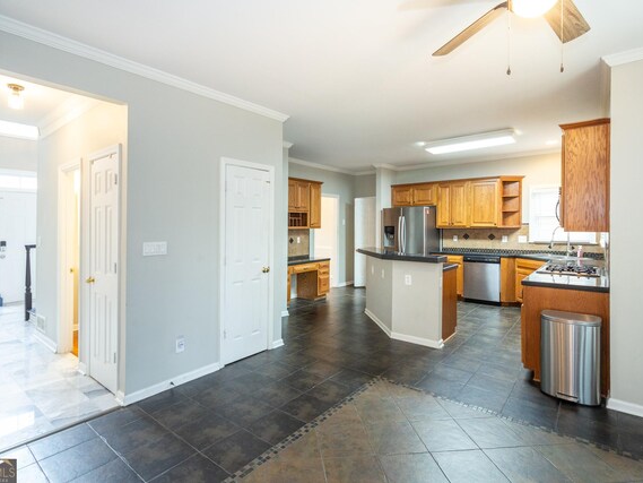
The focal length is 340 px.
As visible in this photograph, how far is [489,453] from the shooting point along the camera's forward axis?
7.25 ft

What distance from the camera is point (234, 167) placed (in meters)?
3.56

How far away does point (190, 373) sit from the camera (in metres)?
3.19

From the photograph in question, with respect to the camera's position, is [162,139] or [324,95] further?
[324,95]

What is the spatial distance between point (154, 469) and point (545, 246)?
679 centimetres

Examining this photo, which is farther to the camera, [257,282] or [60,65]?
[257,282]

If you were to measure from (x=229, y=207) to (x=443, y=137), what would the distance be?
354cm

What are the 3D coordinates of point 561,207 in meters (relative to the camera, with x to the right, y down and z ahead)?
(2.21, -0.31, 3.27)

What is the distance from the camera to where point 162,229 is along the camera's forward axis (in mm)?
2954

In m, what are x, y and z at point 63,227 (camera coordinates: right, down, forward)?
(-2.94, -0.15, 3.77)

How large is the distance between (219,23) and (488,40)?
1.92 meters

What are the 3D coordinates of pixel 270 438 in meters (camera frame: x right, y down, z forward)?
(-0.35, 1.34, 2.32)

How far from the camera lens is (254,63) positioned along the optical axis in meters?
2.81

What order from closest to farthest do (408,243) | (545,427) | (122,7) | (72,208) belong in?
(122,7) → (545,427) → (72,208) → (408,243)

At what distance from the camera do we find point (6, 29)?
2.14 m

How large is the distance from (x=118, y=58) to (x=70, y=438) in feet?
9.23

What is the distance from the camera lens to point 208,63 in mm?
2797

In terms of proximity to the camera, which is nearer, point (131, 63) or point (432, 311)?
point (131, 63)

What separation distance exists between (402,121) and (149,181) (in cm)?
316

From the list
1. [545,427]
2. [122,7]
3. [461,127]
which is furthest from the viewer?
[461,127]

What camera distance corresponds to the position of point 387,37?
2468 millimetres

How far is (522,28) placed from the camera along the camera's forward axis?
2.42m

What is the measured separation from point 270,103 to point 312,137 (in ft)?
5.09
